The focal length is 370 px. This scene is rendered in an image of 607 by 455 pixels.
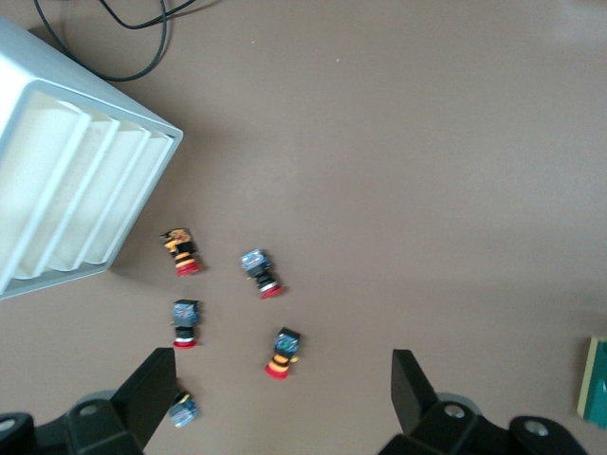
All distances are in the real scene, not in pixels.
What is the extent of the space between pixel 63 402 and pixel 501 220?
838 millimetres

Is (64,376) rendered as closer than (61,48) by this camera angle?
No

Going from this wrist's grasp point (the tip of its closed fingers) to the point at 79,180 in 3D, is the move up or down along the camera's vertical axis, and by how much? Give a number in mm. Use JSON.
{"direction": "up", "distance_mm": 127}

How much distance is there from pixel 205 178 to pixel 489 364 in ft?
1.77

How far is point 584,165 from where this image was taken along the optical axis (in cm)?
52.1

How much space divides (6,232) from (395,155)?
0.51 meters

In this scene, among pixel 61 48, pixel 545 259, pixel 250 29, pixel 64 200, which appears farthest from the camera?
pixel 61 48

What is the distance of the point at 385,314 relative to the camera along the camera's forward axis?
58.3 centimetres

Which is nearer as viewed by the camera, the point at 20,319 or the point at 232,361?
the point at 232,361

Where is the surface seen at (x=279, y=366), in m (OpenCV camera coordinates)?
(-0.043, 0.216, 0.588)

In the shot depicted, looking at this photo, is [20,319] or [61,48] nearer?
[61,48]

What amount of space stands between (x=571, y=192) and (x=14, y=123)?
68.4 centimetres

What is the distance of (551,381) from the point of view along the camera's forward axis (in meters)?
0.55

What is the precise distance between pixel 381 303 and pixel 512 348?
0.681 ft

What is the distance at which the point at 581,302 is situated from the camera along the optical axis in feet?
1.76

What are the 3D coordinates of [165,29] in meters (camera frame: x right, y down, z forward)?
(-0.230, -0.329, 0.594)

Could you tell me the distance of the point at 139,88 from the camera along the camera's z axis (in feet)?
2.01

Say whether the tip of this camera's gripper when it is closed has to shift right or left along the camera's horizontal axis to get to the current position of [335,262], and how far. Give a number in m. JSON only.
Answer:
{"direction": "right", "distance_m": 0.056}

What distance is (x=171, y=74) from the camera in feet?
1.98

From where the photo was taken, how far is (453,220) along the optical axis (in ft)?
1.82

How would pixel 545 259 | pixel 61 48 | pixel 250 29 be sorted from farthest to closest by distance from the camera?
pixel 61 48 → pixel 250 29 → pixel 545 259

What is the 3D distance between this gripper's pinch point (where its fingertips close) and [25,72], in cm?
36.1

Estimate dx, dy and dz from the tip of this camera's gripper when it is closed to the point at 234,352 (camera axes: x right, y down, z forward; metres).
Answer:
(-0.112, 0.144, 0.463)

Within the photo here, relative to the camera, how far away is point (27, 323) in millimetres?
689

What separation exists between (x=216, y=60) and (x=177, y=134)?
0.442ft

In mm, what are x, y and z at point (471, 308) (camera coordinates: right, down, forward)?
(254, 118, 562)

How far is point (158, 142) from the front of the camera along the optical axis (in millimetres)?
568
